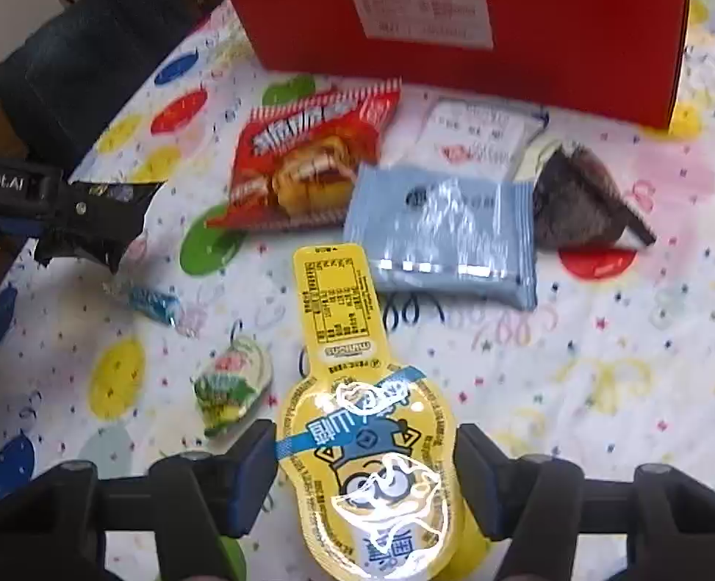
What is the depth value of the spot at pixel (1, 327)?
A: 32.1 centimeters B: 19.0 centimeters C: 6.7 centimeters D: 11.3 centimeters

A: 32.1 centimeters

The spot at pixel (364, 551) or the spot at pixel (97, 408), which one's closer?
A: the spot at pixel (364, 551) B: the spot at pixel (97, 408)

A: the spot at pixel (364, 551)

distance from the spot at pixel (112, 166) to the spot at pixel (1, 327)?
A: 14.6 centimeters B: 26.8 centimeters

A: 14.6 centimeters

Give me the range from the camera to the spot at pixel (199, 197).
A: 142.8 centimeters B: 68.4 centimeters C: 32.8 centimeters

C: 32.8 centimeters

Under 4 centimeters from the camera, the spot at pixel (126, 499)?
A: Yes B: No

B: No

